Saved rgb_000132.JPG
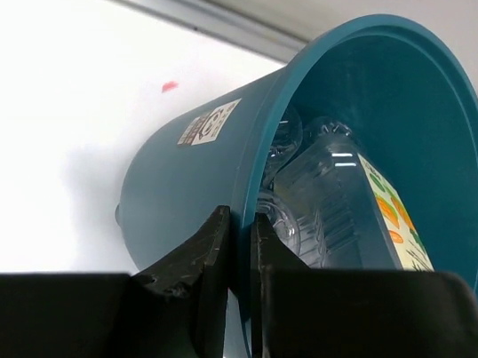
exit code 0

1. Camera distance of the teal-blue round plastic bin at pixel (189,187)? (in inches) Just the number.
7.4
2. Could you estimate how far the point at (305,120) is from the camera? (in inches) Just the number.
10.8
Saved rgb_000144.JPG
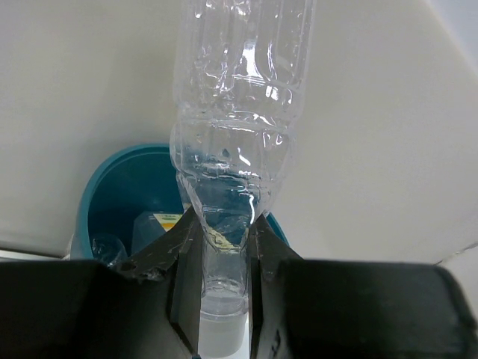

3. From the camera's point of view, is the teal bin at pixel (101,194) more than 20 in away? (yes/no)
No
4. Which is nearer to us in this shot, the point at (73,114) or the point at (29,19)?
point at (29,19)
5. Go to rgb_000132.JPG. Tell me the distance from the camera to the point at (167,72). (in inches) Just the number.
17.1
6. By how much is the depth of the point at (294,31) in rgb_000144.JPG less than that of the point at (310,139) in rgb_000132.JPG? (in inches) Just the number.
2.9
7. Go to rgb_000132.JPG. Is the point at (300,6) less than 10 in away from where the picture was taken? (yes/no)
No
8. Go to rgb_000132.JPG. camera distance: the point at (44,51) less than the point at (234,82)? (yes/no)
Yes
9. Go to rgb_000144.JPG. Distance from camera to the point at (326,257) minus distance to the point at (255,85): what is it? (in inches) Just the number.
17.7
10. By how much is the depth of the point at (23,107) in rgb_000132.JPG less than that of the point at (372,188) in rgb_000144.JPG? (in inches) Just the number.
4.3
